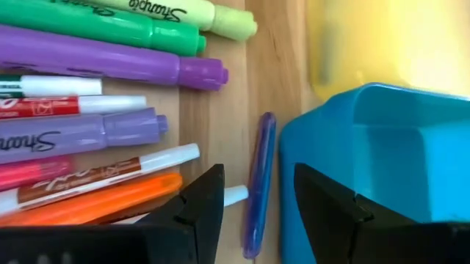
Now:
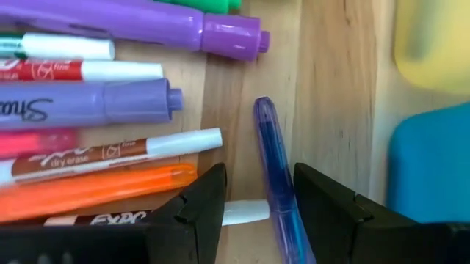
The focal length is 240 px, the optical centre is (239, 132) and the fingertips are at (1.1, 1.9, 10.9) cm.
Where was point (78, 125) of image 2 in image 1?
[78, 152]
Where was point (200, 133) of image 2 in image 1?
[182, 148]
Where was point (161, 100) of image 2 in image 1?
[153, 124]
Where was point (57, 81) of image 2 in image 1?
[58, 116]
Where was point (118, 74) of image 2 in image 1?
[111, 106]
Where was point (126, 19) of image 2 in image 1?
[118, 63]
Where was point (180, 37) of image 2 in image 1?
[162, 75]
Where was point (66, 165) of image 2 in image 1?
[71, 187]
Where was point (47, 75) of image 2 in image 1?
[46, 111]
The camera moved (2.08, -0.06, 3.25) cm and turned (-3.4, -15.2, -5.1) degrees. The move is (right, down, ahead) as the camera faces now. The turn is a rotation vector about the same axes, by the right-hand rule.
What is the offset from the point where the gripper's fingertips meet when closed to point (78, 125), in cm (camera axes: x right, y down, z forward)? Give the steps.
Same point in image 1: (78, 152)
Lens distortion: small
Corrected for the turn = (78, 152) rotated by (3.4, 15.2, 5.1) degrees = (158, 126)
Parallax in x = 158 - 78 = 80 px
Pixels from centre = 158 - 239 = -81 px
Depth = (focal length × move right - pixels from centre × move ahead) / parallax = (240 × 2.08 - (-81) × 3.25) / 80 = (499.2 - (-263.25)) / 80 = 762.45 / 80 = 9.5 cm
Right of the camera = (x - centre x) × depth / focal length = (78 - 239) × 9.5 / 240 = -6.4 cm
Down from the camera = (y - centre y) × depth / focal length = (125 - 132) × 9.5 / 240 = -0.3 cm
Offset = (right, down, depth) - fingertips = (-6.4, -0.3, 9.5) - (1.1, 1.9, 10.9) = (-7.5, -2.2, -1.4) cm
Would closing now pinch that exact spot? no
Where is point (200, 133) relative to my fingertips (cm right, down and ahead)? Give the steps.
Same point in image 1: (182, 148)
Lens distortion: small
Corrected for the turn = (182, 148) rotated by (3.4, 15.2, 5.1) degrees = (246, 131)
Parallax in x = 246 - 200 = 46 px
Pixels from centre = 246 - 239 = 7 px
Depth = (focal length × move right - pixels from centre × move ahead) / parallax = (240 × 2.08 - 7 × 3.25) / 46 = (499.2 - 22.75) / 46 = 476.45 / 46 = 10.4 cm
Right of the camera = (x - centre x) × depth / focal length = (200 - 239) × 10.4 / 240 = -1.7 cm
Down from the camera = (y - centre y) × depth / focal length = (133 - 132) × 10.4 / 240 = 0.0 cm
Offset = (right, down, depth) - fingertips = (-1.7, 0.0, 10.4) - (1.1, 1.9, 10.9) = (-2.8, -1.9, -0.5) cm
Would closing now pinch that exact spot? no
